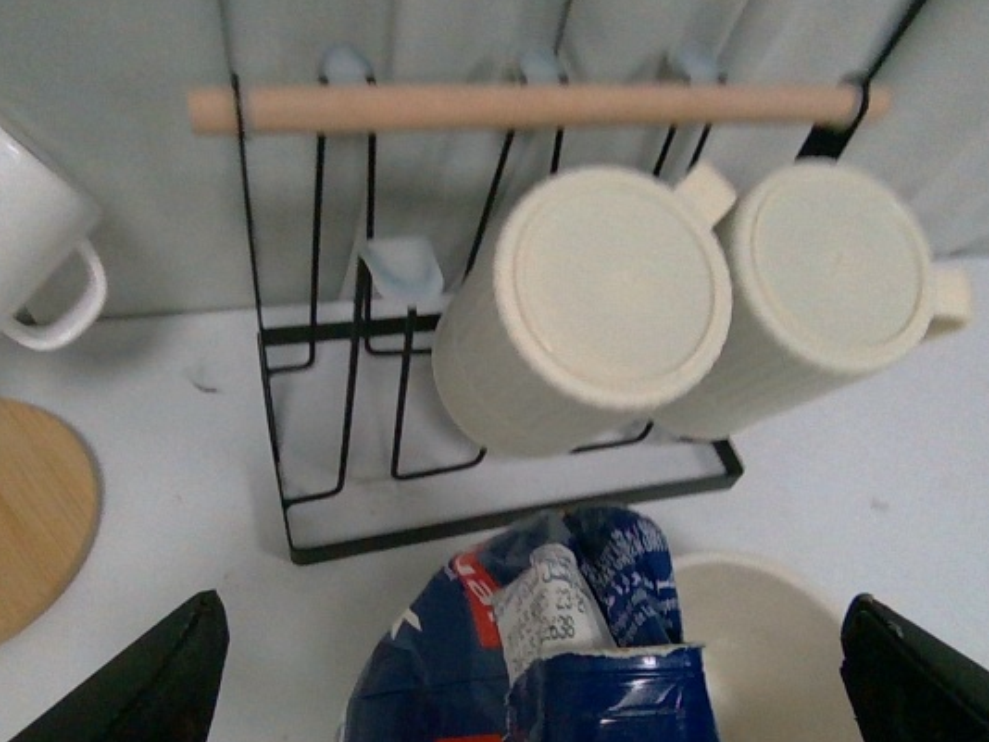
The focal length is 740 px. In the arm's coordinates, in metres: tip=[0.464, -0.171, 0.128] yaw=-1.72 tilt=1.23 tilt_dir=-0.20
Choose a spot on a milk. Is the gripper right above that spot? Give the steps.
Milk: at (576, 692)
Spot straight below the gripper: (497, 646)
Gap right in the picture: about 0.008 m
Gap up in the picture: about -0.012 m
Picture right, in the arm's axes = (cos(yaw), sin(yaw)) = (cos(-1.72), sin(-1.72)) = (-0.149, -0.989)
Picture up, in the arm's axes = (-sin(yaw), cos(yaw)) = (0.989, -0.149)
Move = gap right * picture right + gap up * picture up = 0.008 * (-0.149, -0.989) + (-0.012) * (0.989, -0.149) = (-0.013, -0.006) m
New position = tip + move = (0.464, -0.171) + (-0.013, -0.006) = (0.451, -0.177) m
Length of the move = sqrt((-0.013)^2 + (-0.006)^2) = 0.014 m
Lined up (within 0.02 m)? 0.014 < 0.02, so yes
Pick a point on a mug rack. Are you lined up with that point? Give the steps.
Mug rack: at (550, 117)
Spot straight below the gripper: (497, 646)
Gap right in the picture: about 0.024 m
Gap up in the picture: about 0.188 m
Picture right, in the arm's axes = (cos(yaw), sin(yaw)) = (cos(-1.72), sin(-1.72)) = (-0.149, -0.989)
Picture up, in the arm's axes = (-sin(yaw), cos(yaw)) = (0.989, -0.149)
Move = gap right * picture right + gap up * picture up = 0.024 * (-0.149, -0.989) + 0.188 * (0.989, -0.149) = (0.182, -0.052) m
New position = tip + move = (0.464, -0.171) + (0.182, -0.052) = (0.646, -0.223) m
Length of the move = sqrt(0.182^2 + (-0.052)^2) = 0.189 m
Lined up (within 0.02 m)? 0.189 >= 0.02, so no
